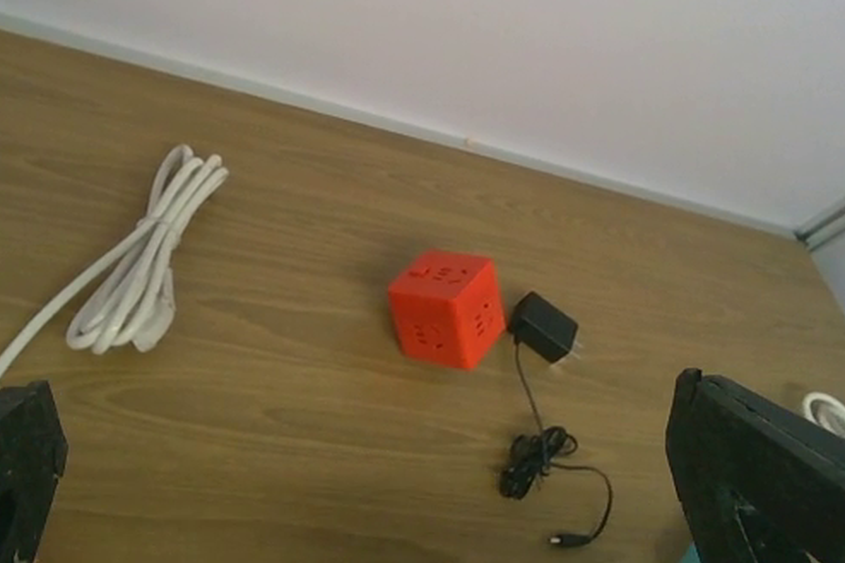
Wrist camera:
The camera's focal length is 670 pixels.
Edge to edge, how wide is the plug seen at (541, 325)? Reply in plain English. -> The plug seen at (541, 325) measures 2.1 in across.
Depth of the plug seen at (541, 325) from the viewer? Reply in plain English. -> The plug seen at (541, 325) is at a depth of 21.5 in.
